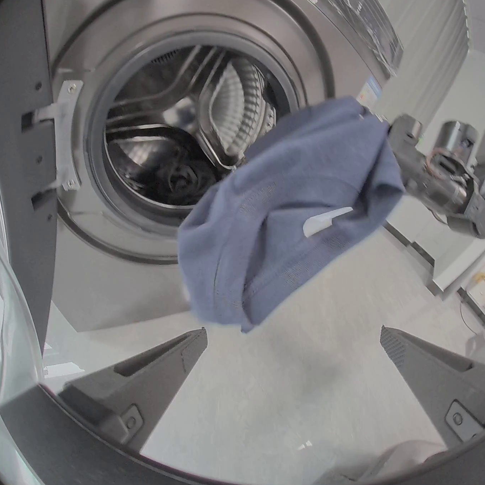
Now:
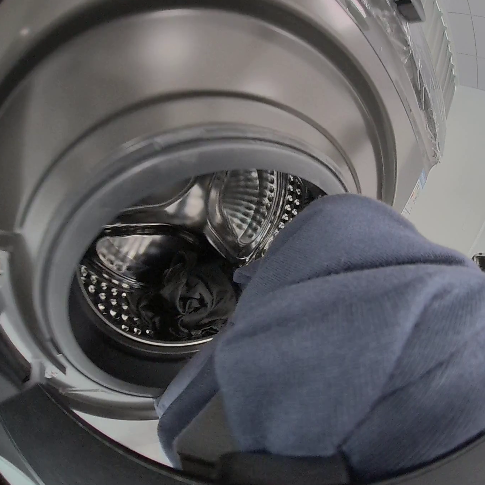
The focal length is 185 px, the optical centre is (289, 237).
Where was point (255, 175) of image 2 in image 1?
[241, 92]
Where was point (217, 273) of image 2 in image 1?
[203, 165]
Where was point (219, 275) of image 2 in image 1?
[205, 167]
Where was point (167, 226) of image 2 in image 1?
[167, 128]
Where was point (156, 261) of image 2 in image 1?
[154, 162]
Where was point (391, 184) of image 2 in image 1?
[328, 75]
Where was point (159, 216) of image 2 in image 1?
[160, 122]
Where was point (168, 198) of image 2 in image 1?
[168, 106]
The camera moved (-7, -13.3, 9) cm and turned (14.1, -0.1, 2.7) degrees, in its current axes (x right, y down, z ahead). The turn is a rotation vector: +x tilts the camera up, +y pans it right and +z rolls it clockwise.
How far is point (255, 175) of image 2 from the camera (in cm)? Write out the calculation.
Same point in image 1: (241, 92)
Lens distortion: too large to triangulate
Depth by eye ≈ 43.9 cm
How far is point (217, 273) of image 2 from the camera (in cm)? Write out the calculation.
Same point in image 1: (203, 165)
Lens distortion: too large to triangulate
Depth by eye ≈ 36.0 cm
